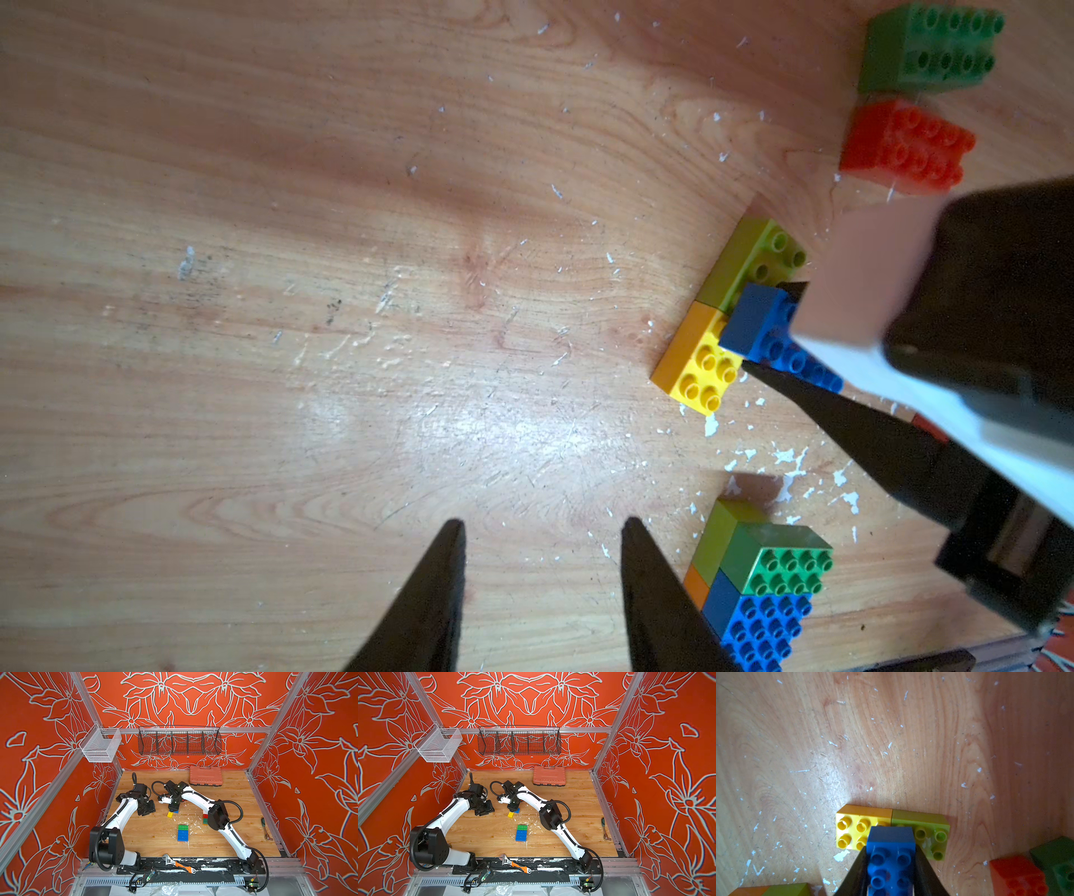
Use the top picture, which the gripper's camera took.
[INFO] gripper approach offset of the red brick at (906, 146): 151 mm
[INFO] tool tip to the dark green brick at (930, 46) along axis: 159 mm
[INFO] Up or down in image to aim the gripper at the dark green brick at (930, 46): Up
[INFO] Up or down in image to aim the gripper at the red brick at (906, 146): Up
